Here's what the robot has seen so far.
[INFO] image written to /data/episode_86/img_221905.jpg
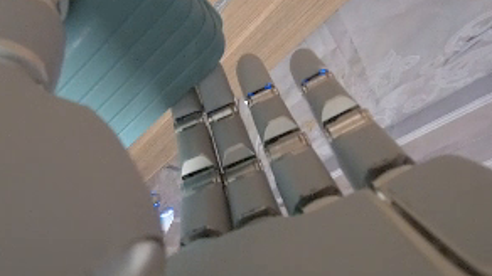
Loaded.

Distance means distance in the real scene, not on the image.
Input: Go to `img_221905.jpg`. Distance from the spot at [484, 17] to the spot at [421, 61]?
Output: 0.078 metres.
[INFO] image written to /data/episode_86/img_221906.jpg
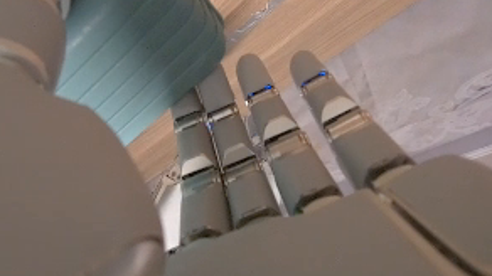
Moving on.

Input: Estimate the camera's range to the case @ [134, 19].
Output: 0.113 metres.
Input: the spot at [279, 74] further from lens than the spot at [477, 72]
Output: Yes.
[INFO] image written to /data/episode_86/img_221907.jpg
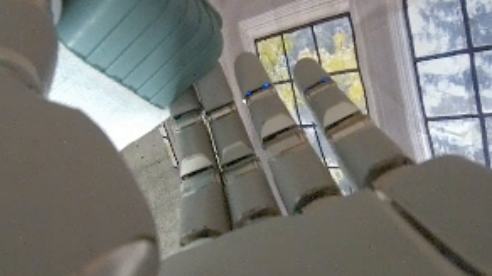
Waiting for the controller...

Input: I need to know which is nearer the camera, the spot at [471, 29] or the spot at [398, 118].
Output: The spot at [471, 29].
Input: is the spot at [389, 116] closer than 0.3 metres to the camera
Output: No.
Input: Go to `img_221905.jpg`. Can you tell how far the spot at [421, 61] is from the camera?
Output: 0.520 metres.
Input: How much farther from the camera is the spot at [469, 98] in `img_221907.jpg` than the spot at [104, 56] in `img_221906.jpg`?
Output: 0.313 metres.
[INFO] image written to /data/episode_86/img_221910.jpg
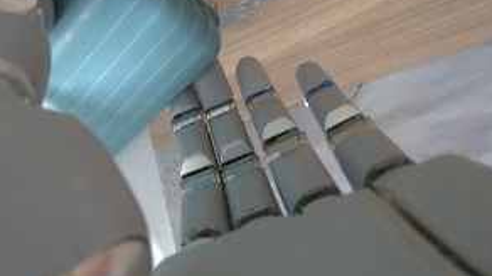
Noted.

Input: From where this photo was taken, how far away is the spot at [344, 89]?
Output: 0.589 metres.
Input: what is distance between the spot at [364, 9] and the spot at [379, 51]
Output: 0.100 metres.
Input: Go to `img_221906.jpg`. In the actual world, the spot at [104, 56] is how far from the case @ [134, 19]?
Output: 0.016 metres.
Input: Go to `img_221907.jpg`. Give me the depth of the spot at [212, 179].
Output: 0.133 metres.
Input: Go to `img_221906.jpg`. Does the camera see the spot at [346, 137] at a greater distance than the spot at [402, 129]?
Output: No.
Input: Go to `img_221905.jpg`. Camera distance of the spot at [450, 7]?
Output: 0.493 metres.
